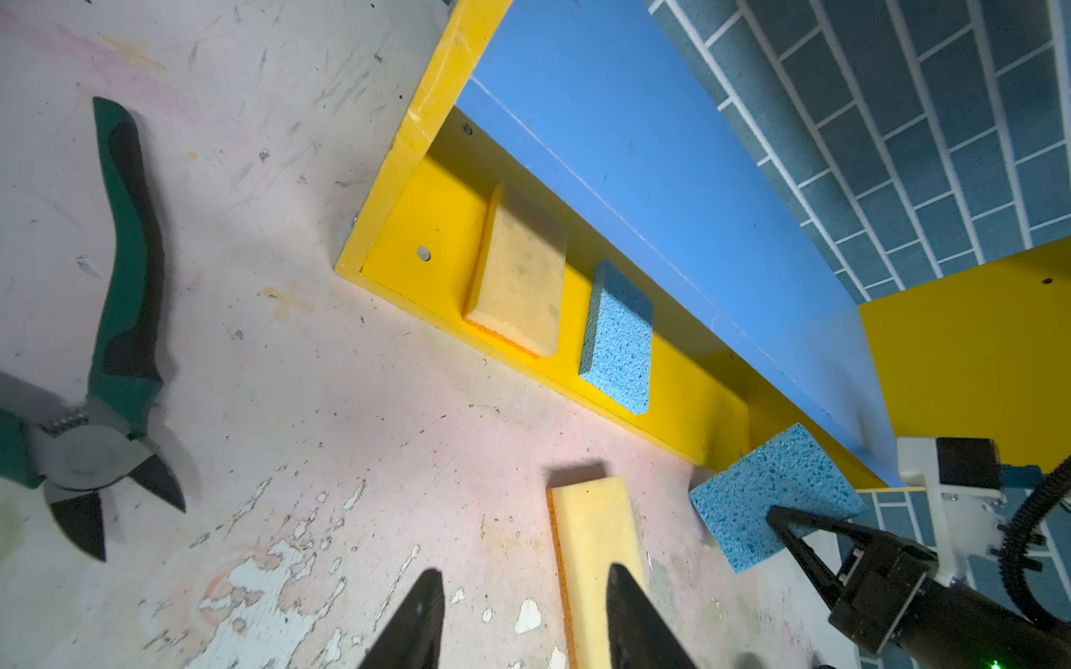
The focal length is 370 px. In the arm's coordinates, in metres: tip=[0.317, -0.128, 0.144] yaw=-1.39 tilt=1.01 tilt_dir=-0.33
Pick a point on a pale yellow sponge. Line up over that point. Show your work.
Pale yellow sponge: at (519, 277)
Where the gripper would land: (352, 552)
Offset right in the picture ≈ 0.078 m
Offset up in the picture ≈ 0.164 m
Picture right, in the arm's axes = (cos(yaw), sin(yaw)) = (cos(-1.39), sin(-1.39)) = (0.180, -0.984)
Picture up, in the arm's axes = (-sin(yaw), cos(yaw)) = (0.984, 0.180)
Move = offset right × picture right + offset up × picture up = 0.078 × (0.180, -0.984) + 0.164 × (0.984, 0.180) = (0.175, -0.047) m
Goal = tip + move = (0.317, -0.128) + (0.175, -0.047) = (0.492, -0.175) m
Distance to move = √(0.175² + (-0.047)²) = 0.181 m
Lined up before the move (within 0.02 m)? 0.181 ≥ 0.02, so no
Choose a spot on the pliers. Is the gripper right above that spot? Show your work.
Pliers: at (76, 454)
Where the gripper would land: (352, 552)
Offset right in the picture ≈ -0.105 m
Offset up in the picture ≈ 0.036 m
Picture right, in the arm's axes = (cos(yaw), sin(yaw)) = (cos(-1.39), sin(-1.39)) = (0.180, -0.984)
Picture up, in the arm's axes = (-sin(yaw), cos(yaw)) = (0.984, 0.180)
Move = offset right × picture right + offset up × picture up = -0.105 × (0.180, -0.984) + 0.036 × (0.984, 0.180) = (0.017, 0.110) m
Goal = tip + move = (0.317, -0.128) + (0.017, 0.110) = (0.334, -0.018) m
Distance to move = √(0.017² + 0.110²) = 0.111 m
Lined up (within 0.02 m)? 0.111 ≥ 0.02, so no
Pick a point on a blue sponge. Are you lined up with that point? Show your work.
Blue sponge: at (786, 475)
Where the gripper would land: (352, 552)
Offset right in the picture ≈ 0.312 m
Offset up in the picture ≈ 0.045 m
Picture right, in the arm's axes = (cos(yaw), sin(yaw)) = (cos(-1.39), sin(-1.39)) = (0.180, -0.984)
Picture up, in the arm's axes = (-sin(yaw), cos(yaw)) = (0.984, 0.180)
Move = offset right × picture right + offset up × picture up = 0.312 × (0.180, -0.984) + 0.045 × (0.984, 0.180) = (0.100, -0.299) m
Goal = tip + move = (0.317, -0.128) + (0.100, -0.299) = (0.417, -0.427) m
Distance to move = √(0.100² + (-0.299)²) = 0.315 m
Lined up (within 0.02 m)? 0.315 ≥ 0.02, so no
